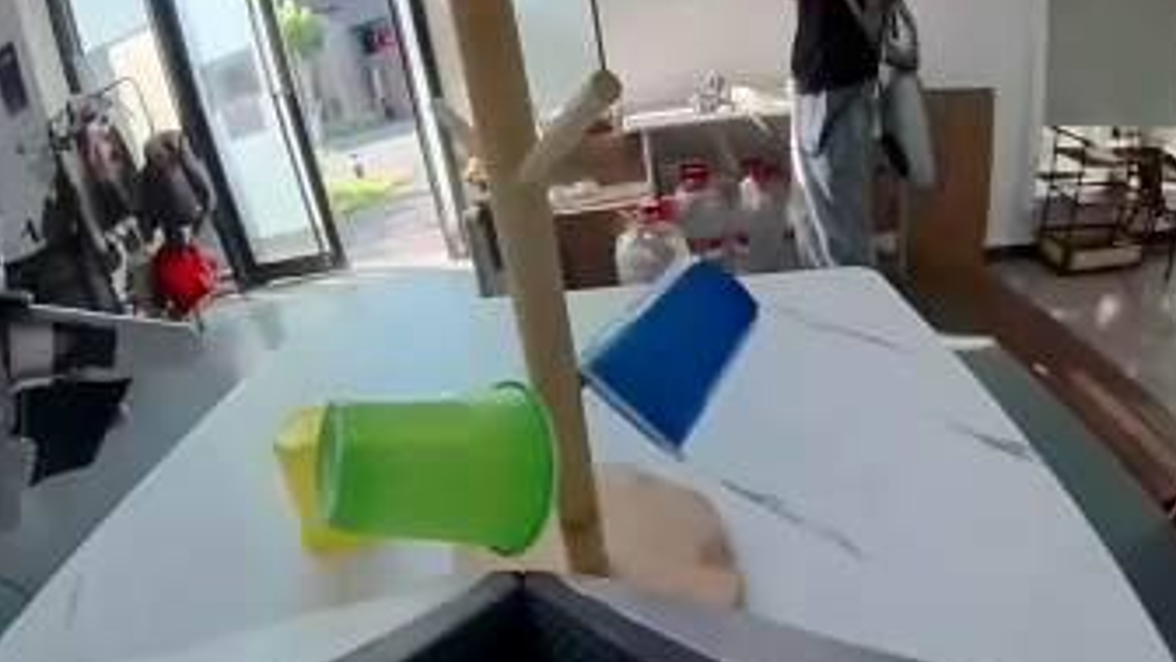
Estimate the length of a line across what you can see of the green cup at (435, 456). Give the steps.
Real size ≈ 5.2 cm
Opposite edges: (435, 397), (435, 541)
Apparent size = 541 - 397 = 144 px
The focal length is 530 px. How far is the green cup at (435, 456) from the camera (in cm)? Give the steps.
Distance = focal length × real size / apparent size = 530 × 5.2 / 144 = 19.1 cm
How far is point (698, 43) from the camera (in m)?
2.31
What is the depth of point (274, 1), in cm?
264.0
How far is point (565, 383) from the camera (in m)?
0.21
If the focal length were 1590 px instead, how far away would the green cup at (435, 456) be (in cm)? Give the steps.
Distance = focal length × real size / apparent size = 1590 × 5.2 / 144 = 57.4 cm
